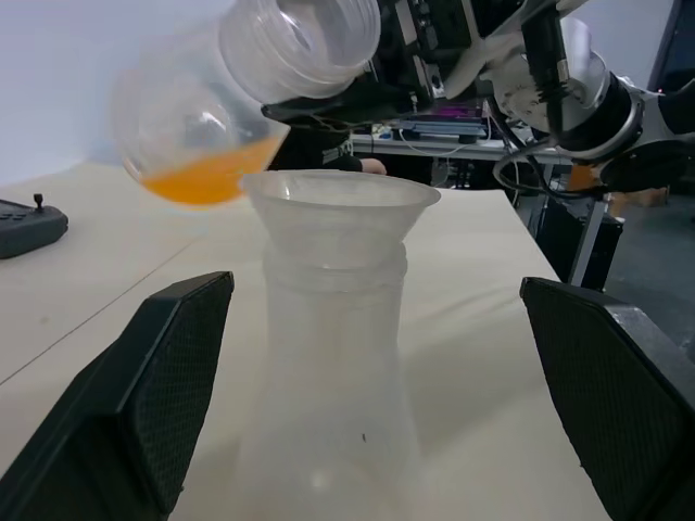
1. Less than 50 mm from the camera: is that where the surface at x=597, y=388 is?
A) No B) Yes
A
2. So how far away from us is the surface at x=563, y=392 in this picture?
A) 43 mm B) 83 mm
B
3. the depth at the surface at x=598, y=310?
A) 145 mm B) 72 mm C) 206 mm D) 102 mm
B
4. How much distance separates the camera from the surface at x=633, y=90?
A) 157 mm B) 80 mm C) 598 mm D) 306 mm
D
